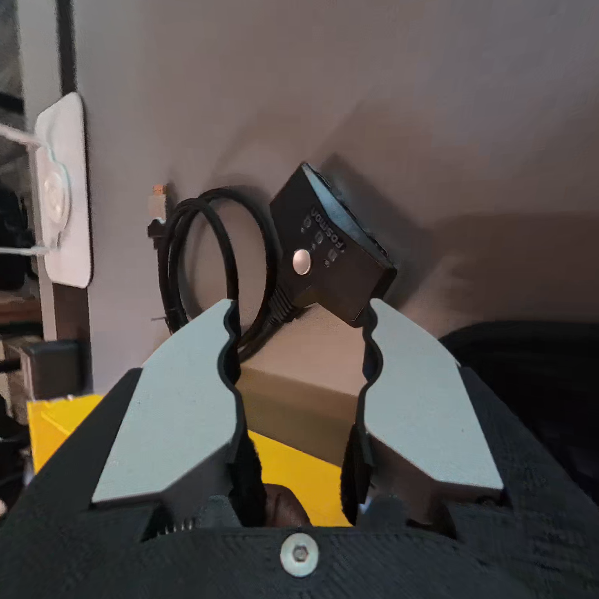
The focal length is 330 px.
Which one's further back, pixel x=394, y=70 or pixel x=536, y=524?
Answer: Pixel x=394, y=70.
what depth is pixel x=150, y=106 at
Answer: About 0.32 m.
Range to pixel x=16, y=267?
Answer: About 1.60 m.
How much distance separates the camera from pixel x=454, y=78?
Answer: About 0.16 m.
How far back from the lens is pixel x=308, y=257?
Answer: About 0.19 m.
